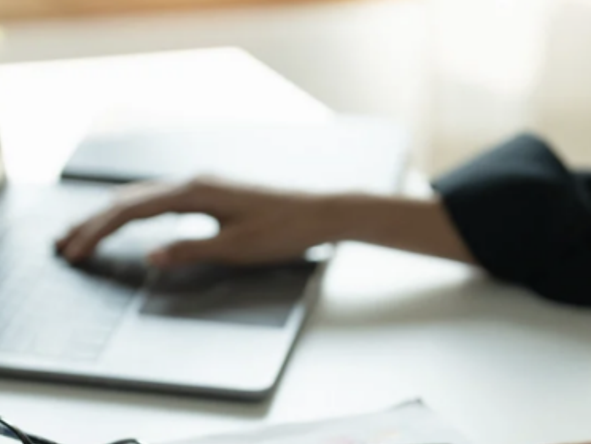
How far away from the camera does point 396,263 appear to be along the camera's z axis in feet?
4.04

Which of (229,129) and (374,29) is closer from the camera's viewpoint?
(229,129)

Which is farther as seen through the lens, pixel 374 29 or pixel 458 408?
pixel 374 29

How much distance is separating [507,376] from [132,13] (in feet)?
4.50

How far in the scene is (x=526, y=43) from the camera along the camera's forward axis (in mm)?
2193

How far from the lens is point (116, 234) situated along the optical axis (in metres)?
1.25

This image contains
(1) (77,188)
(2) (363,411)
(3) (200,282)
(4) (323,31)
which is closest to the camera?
(2) (363,411)

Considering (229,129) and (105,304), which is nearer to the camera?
(105,304)

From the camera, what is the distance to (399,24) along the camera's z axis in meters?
2.32

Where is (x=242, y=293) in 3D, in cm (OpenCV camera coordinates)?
(-4, 5, 115)

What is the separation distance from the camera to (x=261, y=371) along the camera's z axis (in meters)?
1.00

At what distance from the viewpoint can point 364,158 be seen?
1.42 m

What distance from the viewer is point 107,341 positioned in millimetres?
1048

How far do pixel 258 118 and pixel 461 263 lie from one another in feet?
1.46

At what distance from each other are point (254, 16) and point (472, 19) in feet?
1.03

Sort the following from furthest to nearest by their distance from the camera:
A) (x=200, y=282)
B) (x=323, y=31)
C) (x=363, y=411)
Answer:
(x=323, y=31) → (x=200, y=282) → (x=363, y=411)

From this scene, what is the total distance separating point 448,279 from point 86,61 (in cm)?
77

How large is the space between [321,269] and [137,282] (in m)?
0.14

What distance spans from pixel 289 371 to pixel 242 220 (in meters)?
0.20

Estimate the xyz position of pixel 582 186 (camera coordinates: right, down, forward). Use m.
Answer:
(0.23, -0.03, 1.27)

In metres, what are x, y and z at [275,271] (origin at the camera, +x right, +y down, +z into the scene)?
(-0.01, 0.04, 1.19)

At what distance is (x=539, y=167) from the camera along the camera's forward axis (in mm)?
1242

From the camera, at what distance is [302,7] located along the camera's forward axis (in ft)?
7.66
